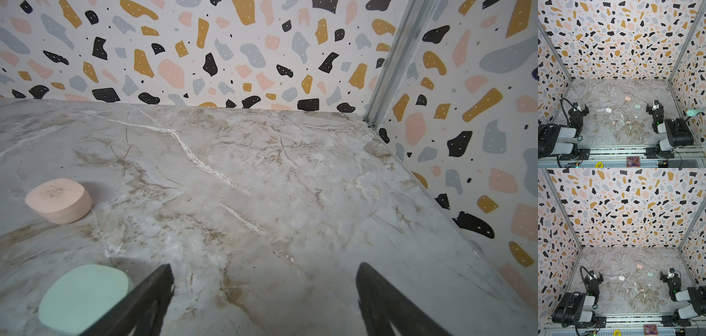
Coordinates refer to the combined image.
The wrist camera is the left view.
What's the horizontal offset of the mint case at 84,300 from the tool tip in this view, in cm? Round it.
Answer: It comes to 14 centimeters left.
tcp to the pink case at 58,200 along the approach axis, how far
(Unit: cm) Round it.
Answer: About 10 centimeters, forward only.
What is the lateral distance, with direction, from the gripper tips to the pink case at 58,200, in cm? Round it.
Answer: 22 centimeters left or so.
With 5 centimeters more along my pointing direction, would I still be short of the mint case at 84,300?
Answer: no
